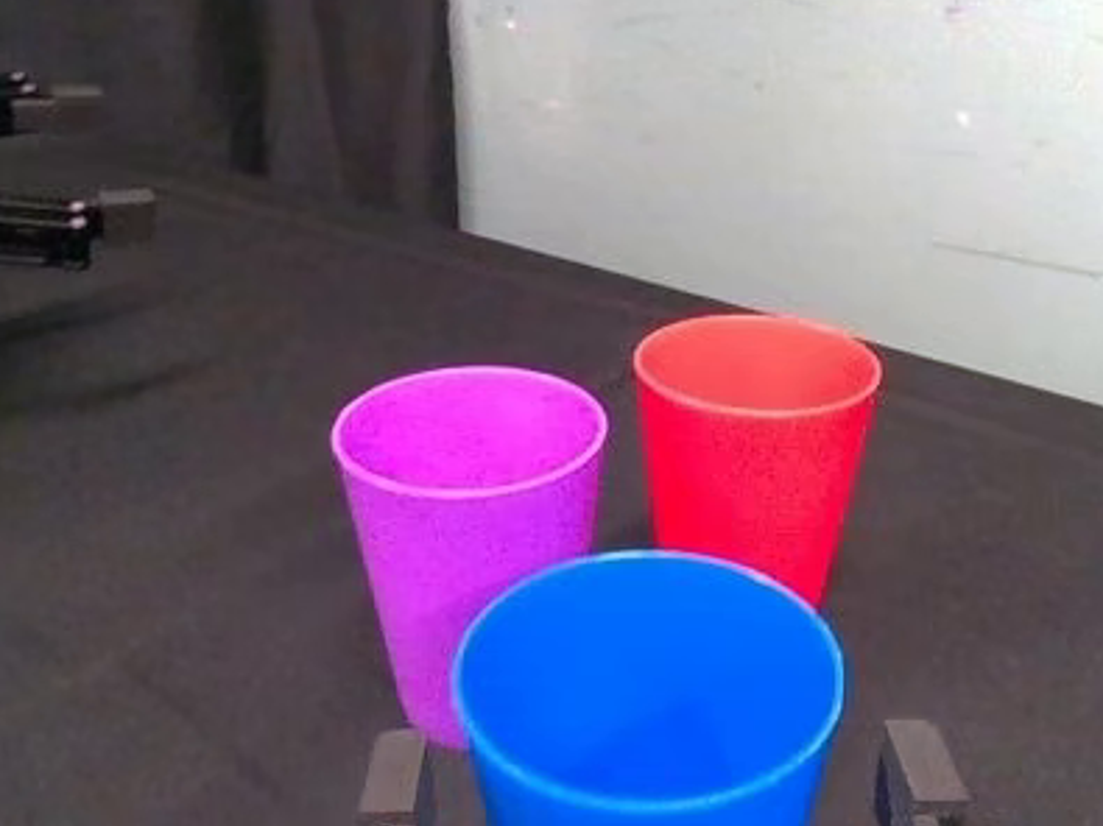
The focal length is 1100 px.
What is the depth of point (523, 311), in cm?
53.7
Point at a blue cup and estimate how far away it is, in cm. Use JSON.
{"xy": [646, 693], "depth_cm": 21.8}
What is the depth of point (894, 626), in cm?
32.0
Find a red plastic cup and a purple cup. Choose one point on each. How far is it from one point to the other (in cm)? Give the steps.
Red plastic cup: at (758, 475), depth ≈ 26.8 cm
Purple cup: at (467, 461), depth ≈ 29.3 cm
Gap across the image ≈ 7.3 cm
Depth gap = 29.3 - 26.8 = 2.5 cm
Total distance = √(gap across the image² + depth gap²) = √(7.3² + 2.5²) = 7.7 cm
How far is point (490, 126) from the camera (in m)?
0.988
